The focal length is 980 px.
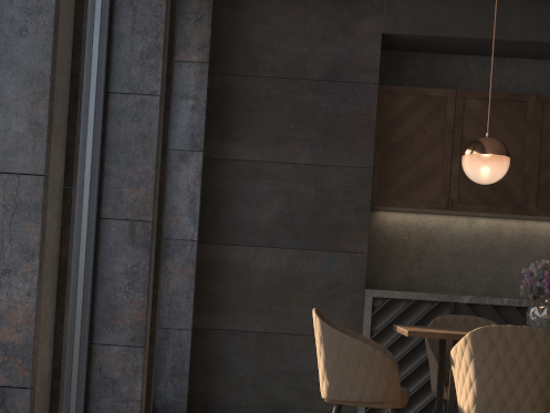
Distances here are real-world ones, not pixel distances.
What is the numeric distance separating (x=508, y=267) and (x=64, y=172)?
488 centimetres

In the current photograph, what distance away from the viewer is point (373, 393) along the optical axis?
4614mm

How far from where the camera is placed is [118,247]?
4671 millimetres

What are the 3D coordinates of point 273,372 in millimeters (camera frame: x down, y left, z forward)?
(1170, 8, 6818)

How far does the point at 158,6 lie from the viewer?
476 cm

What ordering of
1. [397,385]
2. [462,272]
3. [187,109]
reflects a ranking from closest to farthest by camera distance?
1. [397,385]
2. [187,109]
3. [462,272]

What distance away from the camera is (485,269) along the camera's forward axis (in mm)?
7313

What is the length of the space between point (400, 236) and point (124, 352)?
3227 millimetres

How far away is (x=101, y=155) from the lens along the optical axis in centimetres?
467

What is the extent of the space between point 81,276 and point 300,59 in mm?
2995

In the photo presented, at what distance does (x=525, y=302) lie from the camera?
669 centimetres

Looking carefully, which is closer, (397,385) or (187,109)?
(397,385)

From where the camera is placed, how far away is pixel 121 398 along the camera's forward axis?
4.61 metres

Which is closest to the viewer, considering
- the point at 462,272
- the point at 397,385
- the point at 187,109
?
the point at 397,385

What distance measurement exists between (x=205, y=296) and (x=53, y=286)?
12.7 feet

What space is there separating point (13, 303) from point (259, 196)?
167 inches

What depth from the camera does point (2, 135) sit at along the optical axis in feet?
9.14

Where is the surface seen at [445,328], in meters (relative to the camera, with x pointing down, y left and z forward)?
(0.65, -0.91, 5.15)

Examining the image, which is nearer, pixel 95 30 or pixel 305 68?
pixel 95 30

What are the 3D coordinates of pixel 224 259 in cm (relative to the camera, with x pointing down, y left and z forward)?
(38, 36, 689)

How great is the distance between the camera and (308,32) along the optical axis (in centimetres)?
701

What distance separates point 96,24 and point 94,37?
7 centimetres
